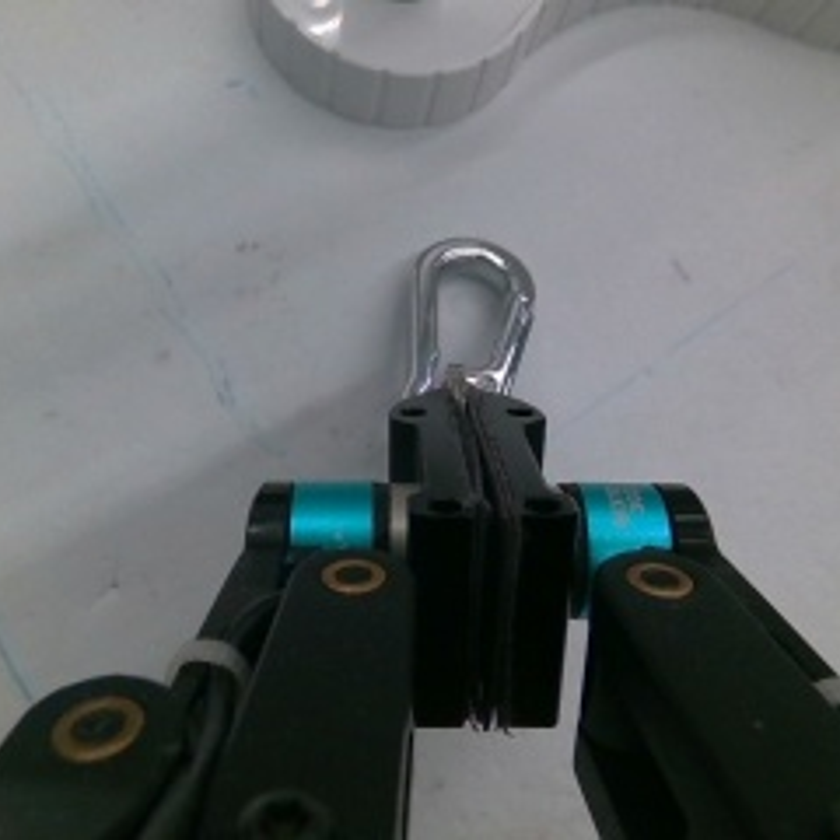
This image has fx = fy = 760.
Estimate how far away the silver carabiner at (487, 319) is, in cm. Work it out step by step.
Actual span: about 2.3 cm
Edges: (416, 314), (531, 323)
Span in pixels = sqrt((531 - 416)^2 + (323 - 314)^2) = 115 px
Distance = focal length * actual span / span in pixels = 760 * 2.3 / 115 = 15.2 cm
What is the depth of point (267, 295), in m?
0.142
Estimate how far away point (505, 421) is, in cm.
10.0
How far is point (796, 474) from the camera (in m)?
0.149
